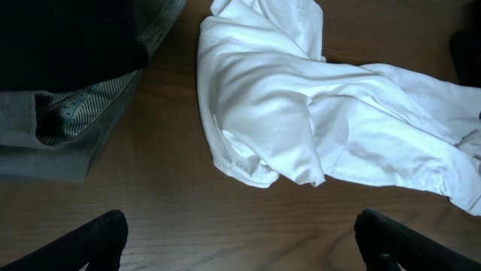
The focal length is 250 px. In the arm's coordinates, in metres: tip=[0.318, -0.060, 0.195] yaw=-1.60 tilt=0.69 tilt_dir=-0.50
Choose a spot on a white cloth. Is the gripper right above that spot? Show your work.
White cloth: at (361, 141)
Spot straight below the gripper: (179, 188)
Error right in the image ≈ 0.267 m
Error up in the image ≈ 0.067 m
Image right, in the arm's axes = (cos(yaw), sin(yaw)) = (cos(-1.60), sin(-1.60)) = (-0.029, -1.000)
Image up, in the arm's axes = (-sin(yaw), cos(yaw)) = (1.000, -0.029)
Move = error right · image right + error up · image up = 0.267 · (-0.029, -1.000) + 0.067 · (1.000, -0.029) = (0.059, -0.269) m
Target = tip + move = (0.318, -0.060) + (0.059, -0.269) = (0.377, -0.329) m
Length of the move = √(0.059² + (-0.269)²) = 0.275 m
Lined up (within 0.02 m)? 0.275 ≥ 0.02, so no
